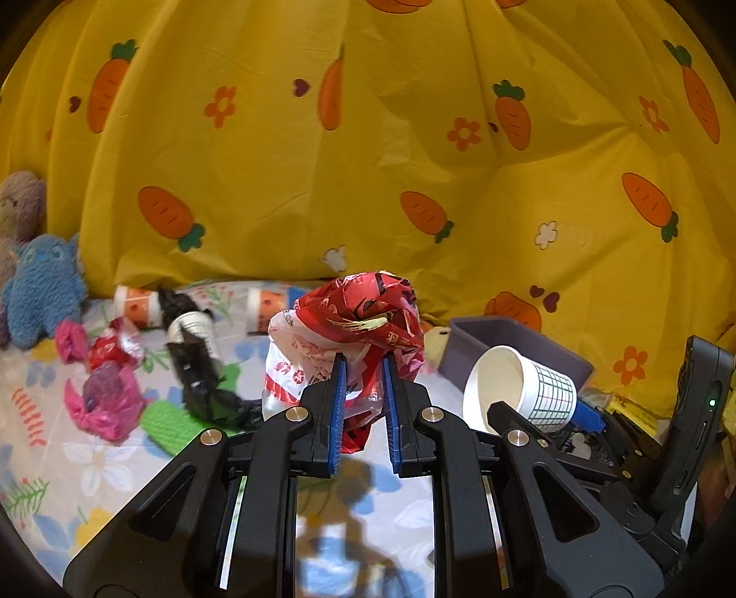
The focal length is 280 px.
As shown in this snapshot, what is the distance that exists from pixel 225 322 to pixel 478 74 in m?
0.714

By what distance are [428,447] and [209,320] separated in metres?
0.354

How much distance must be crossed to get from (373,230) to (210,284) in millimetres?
360

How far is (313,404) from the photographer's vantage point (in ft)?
0.268

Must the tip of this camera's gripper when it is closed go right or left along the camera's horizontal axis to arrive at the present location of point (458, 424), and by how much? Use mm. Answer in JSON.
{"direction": "right", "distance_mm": 27}

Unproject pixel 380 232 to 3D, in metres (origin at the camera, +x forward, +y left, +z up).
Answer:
(0.614, -0.036, 0.136)

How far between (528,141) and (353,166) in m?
0.410

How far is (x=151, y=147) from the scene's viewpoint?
342 millimetres

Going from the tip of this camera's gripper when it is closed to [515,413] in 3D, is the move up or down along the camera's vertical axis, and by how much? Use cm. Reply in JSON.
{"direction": "down", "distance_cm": 3.5}

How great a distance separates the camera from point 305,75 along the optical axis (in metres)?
0.337

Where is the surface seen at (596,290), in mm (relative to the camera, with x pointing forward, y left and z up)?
(447, -496, 5)

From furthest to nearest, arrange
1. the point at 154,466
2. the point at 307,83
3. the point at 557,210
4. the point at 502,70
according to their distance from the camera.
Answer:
the point at 557,210 → the point at 502,70 → the point at 307,83 → the point at 154,466

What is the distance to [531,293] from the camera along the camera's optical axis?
0.565m

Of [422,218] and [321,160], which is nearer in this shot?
[321,160]

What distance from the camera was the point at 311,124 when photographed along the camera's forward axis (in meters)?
0.382

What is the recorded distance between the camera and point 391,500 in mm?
210

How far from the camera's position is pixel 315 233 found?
0.483 metres

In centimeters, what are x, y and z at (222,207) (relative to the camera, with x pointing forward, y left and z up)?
(45.4, 26.2, 15.7)

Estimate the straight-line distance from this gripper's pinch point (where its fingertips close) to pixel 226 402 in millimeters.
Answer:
143

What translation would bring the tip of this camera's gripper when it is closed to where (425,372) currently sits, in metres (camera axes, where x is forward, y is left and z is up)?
(0.278, -0.094, -0.087)

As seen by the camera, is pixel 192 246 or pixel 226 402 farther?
pixel 192 246

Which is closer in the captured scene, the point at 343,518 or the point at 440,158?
the point at 343,518

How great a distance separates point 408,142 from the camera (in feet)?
1.826

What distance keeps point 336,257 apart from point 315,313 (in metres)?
0.422

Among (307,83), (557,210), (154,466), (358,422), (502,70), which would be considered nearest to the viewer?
(358,422)

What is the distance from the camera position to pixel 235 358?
1.169 ft

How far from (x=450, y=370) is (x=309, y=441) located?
1.226 feet
